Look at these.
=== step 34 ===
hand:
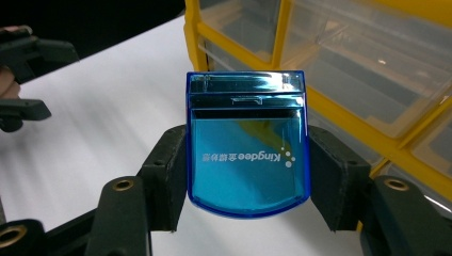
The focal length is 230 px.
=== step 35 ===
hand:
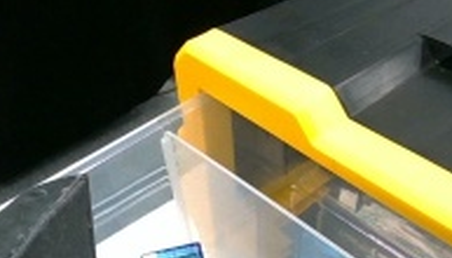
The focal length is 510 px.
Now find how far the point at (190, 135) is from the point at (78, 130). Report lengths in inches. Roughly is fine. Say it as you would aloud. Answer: Fifty-one inches
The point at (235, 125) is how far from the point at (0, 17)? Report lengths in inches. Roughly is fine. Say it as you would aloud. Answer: Forty-four inches
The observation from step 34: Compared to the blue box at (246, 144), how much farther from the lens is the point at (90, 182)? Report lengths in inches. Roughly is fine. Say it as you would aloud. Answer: Eight inches
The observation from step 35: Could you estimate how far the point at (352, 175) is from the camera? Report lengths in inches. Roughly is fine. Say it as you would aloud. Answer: Six inches
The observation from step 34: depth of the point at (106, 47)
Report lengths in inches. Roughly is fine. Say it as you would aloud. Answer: Fifty-one inches
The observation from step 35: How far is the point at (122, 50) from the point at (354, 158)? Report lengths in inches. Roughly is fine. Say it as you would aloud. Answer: Fifty-one inches
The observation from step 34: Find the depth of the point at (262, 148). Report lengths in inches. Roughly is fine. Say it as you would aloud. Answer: Three inches
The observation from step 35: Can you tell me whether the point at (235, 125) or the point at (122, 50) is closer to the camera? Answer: The point at (235, 125)
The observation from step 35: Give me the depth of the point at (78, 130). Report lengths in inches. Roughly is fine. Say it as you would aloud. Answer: Fifty-seven inches
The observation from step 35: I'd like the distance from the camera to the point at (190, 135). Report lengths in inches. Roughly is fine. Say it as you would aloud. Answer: Eight inches
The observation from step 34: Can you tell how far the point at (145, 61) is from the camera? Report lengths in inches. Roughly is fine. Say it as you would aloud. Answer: Seventeen inches
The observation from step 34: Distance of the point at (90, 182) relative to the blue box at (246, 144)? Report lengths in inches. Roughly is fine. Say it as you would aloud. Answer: Eleven inches
